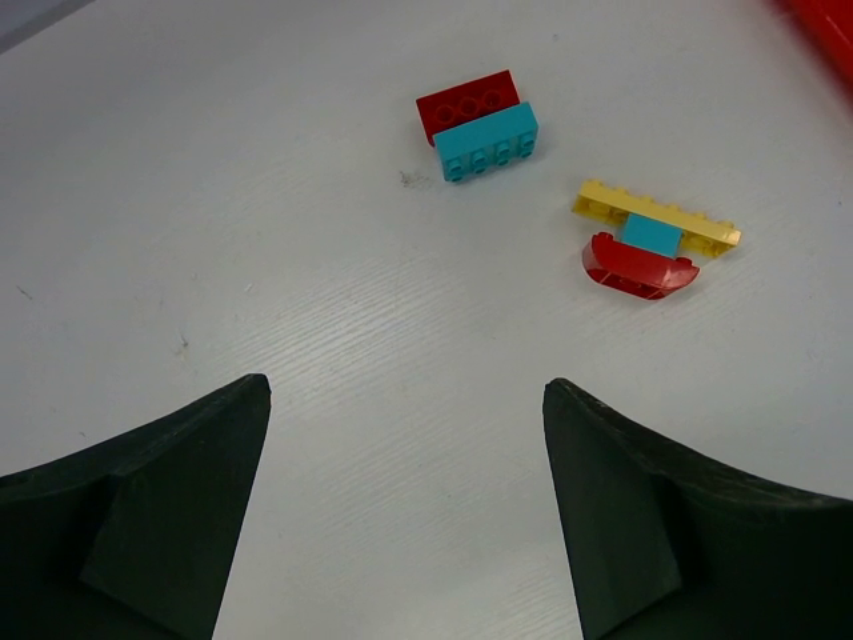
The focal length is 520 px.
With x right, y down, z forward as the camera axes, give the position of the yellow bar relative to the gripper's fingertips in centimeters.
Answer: (11.8, -9.0, 16.2)
